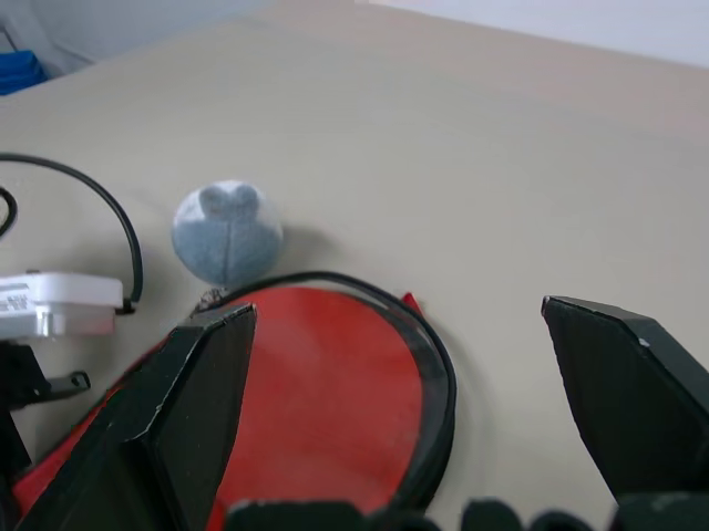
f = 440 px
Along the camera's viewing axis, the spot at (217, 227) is 31 cm out.
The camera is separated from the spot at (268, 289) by 32 cm.
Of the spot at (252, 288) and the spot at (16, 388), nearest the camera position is the spot at (16, 388).
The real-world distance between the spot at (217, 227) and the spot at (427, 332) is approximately 16 cm.
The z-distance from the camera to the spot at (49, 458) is 23 cm.
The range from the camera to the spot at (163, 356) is 7 cm.
